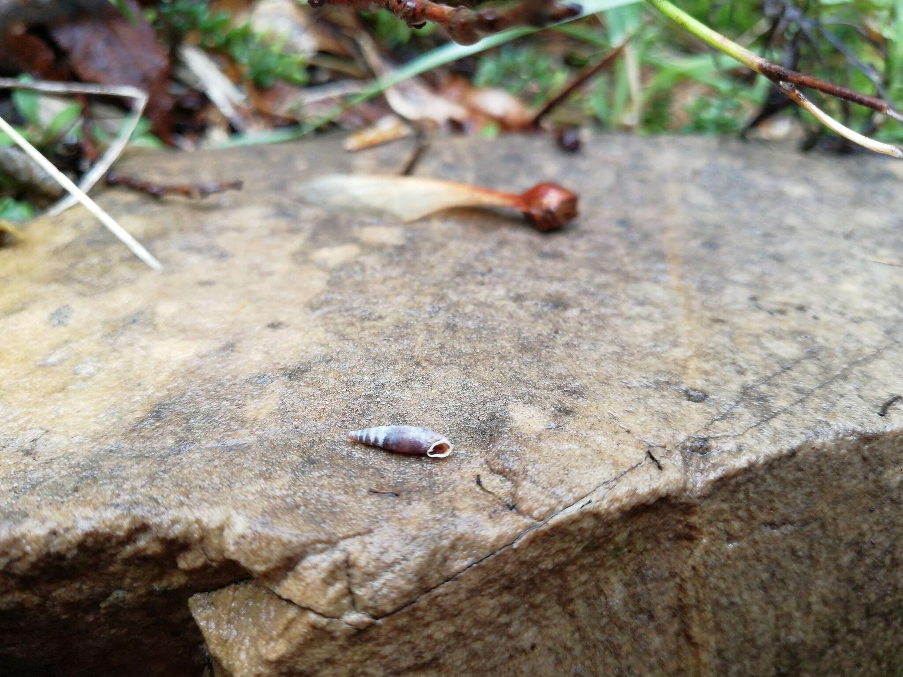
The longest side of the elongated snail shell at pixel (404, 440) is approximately 0.5 inches.
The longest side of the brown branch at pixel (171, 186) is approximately 0.9 inches.
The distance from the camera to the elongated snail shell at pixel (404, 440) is 5.5 inches.
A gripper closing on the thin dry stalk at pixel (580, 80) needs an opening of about 0.1 inches.
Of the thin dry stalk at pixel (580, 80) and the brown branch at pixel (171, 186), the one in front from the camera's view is the brown branch.
